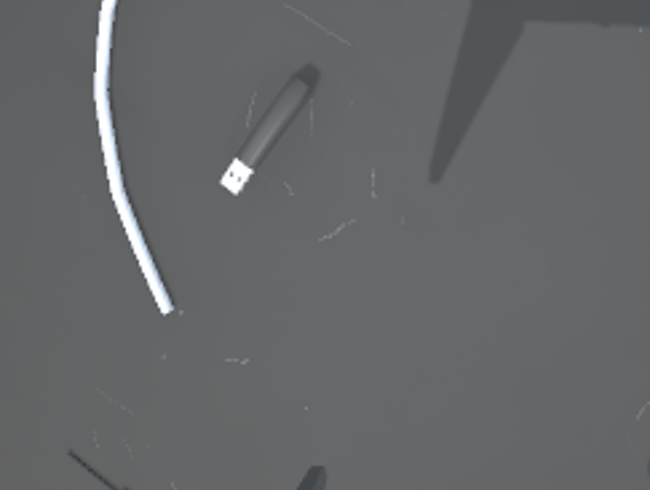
Operator: Tell me the distance between the camera and the point at (177,330). In inches, please. Format: JSON
Robot: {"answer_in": 9.3}
Operator: How far into the scene is the point at (33,429), counting from the camera in inches? Format: JSON
Robot: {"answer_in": 11.5}
Operator: How far off is the point at (255,357) from whoever took this picture in inches? Format: JSON
Robot: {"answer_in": 9.0}
Operator: Who's closer to the camera, the point at (177,459) or the point at (52,54)? Format: JSON
Robot: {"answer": "point at (52,54)"}
